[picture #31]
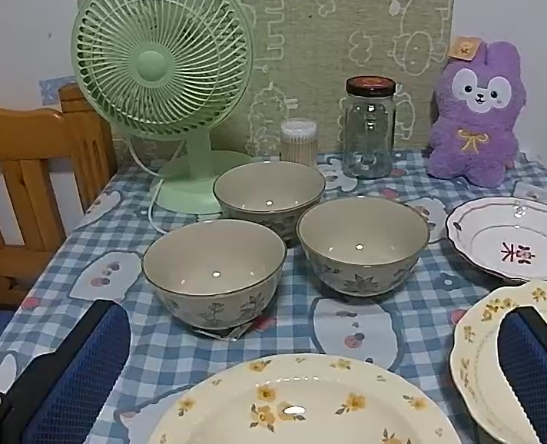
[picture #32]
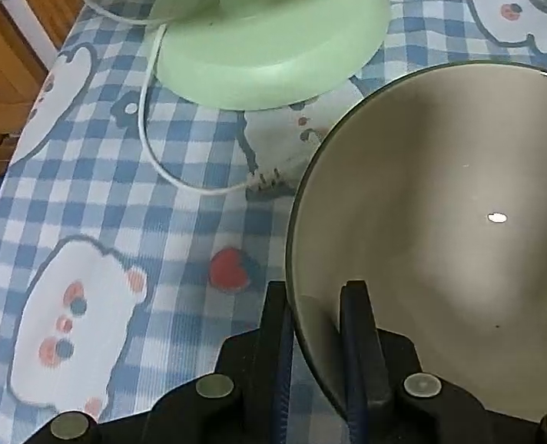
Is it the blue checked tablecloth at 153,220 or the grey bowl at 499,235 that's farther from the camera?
the blue checked tablecloth
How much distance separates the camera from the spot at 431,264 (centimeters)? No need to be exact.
~16 centimeters
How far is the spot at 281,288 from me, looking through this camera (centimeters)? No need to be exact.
~12 centimeters
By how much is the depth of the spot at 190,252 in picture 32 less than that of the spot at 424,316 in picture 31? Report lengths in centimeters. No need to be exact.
18 centimeters
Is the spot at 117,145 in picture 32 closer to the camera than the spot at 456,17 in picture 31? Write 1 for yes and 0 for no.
1
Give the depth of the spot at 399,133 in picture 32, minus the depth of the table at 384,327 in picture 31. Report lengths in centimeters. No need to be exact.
-28 centimeters
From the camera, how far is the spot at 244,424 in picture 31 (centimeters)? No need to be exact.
~32 centimeters
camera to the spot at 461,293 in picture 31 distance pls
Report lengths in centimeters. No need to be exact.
~46 centimeters
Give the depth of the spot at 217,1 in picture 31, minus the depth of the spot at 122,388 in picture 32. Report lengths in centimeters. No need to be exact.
24 centimeters
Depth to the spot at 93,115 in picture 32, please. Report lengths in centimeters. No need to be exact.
~29 centimeters
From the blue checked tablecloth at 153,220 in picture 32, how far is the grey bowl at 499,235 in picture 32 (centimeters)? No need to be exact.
~18 centimeters
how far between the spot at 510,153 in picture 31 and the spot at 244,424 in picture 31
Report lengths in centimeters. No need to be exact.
~54 centimeters
